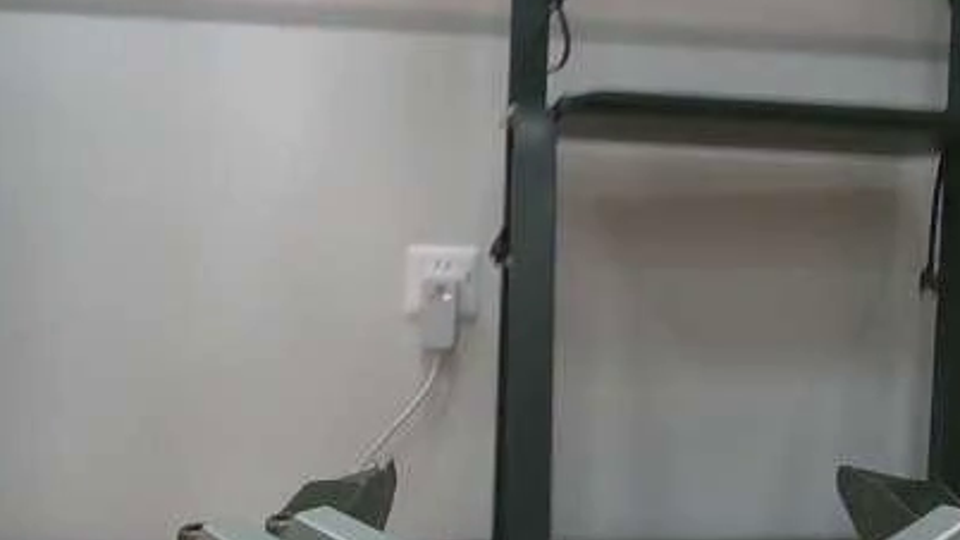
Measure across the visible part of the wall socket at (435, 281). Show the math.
Actual span ≈ 7.3 cm
Opposite edges: (407, 280), (476, 283)
Span in pixels = √((476 − 407)² + (283 − 280)²) = 69 px
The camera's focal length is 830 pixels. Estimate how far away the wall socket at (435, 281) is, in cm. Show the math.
Depth = focal length × actual span / span in pixels = 830 × 7.3 / 69 = 87.8 cm
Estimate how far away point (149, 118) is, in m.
0.840
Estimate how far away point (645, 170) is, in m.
0.887
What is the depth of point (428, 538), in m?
0.888
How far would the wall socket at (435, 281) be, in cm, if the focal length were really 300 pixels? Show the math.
Depth = focal length × actual span / span in pixels = 300 × 7.3 / 69 = 31.7 cm
